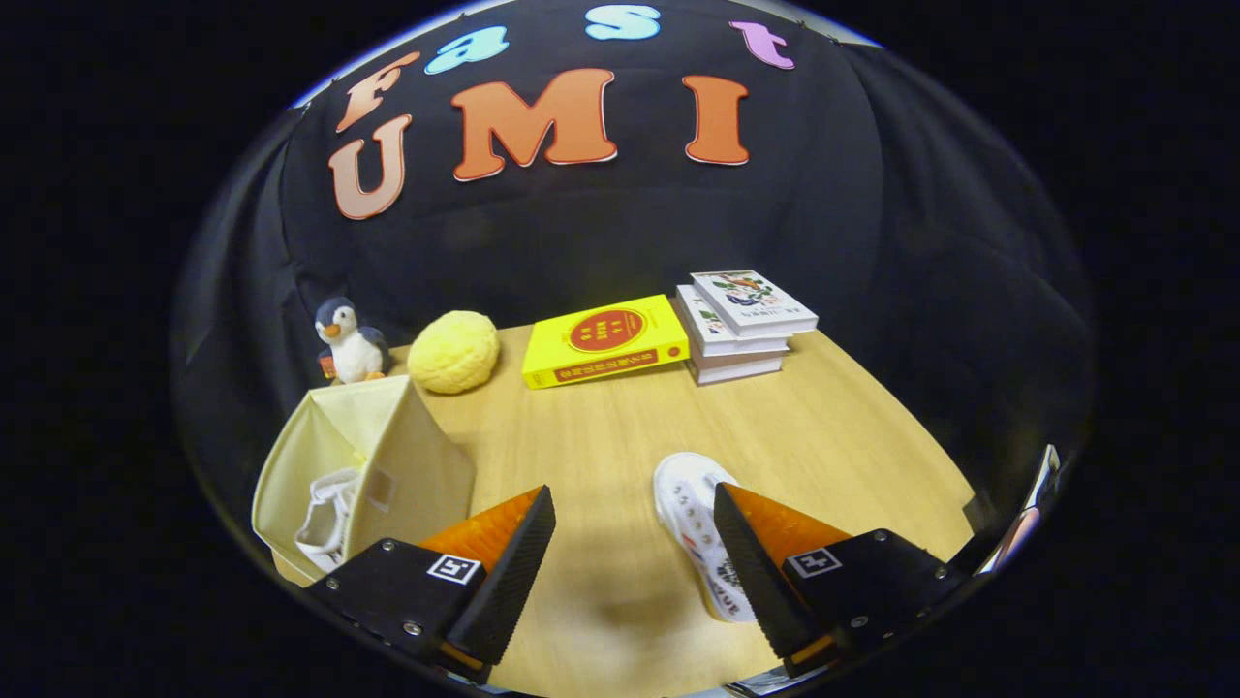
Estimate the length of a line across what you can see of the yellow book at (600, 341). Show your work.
Physical size ≈ 26.1 cm
Endpoints: (524, 357), (681, 325)
Size in pixels = sqrt((681 - 524)^2 + (357 - 325)^2) = 160 px
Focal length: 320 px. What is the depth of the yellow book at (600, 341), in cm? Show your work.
Depth = focal length * physical size / size in pixels = 320 * 26.1 / 160 = 52.2 cm
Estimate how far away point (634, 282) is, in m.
0.732
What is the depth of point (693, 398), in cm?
44.9
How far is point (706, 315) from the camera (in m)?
0.535
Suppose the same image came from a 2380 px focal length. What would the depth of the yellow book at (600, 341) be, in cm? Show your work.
Depth = focal length * physical size / size in pixels = 2380 * 26.1 / 160 = 388.2 cm
